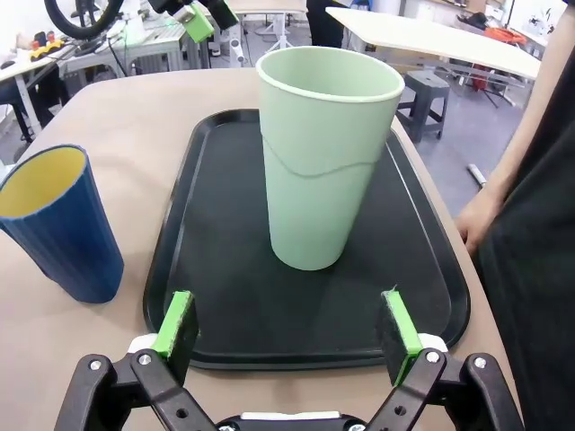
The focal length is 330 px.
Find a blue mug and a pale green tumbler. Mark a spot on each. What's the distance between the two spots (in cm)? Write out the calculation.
Blue mug: at (52, 215), depth ~ 15.7 cm
Pale green tumbler: at (330, 99), depth ~ 14.7 cm
Offset across the image ~ 16.9 cm
Depth offset = 15.7 - 14.7 = 1.0 cm
Distance = sqrt(offset across the image**2 + depth offset**2) = sqrt(16.9**2 + 1.0**2) = 16.9 cm
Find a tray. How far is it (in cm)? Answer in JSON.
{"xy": [270, 314], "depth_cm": 24.1}
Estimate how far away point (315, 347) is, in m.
0.224
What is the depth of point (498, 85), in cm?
289.9
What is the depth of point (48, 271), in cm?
19.4
